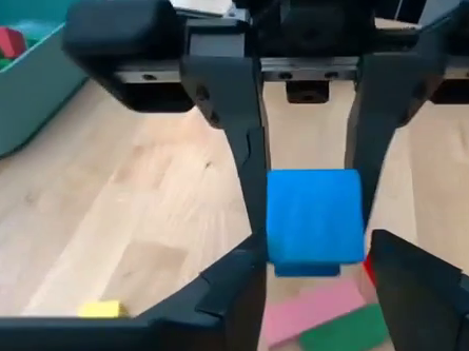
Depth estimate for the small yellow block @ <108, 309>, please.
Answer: 8.9 in
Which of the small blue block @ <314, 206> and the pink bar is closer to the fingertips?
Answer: the small blue block
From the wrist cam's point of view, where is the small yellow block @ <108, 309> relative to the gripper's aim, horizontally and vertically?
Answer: left by 5.1 in, down by 3.7 in
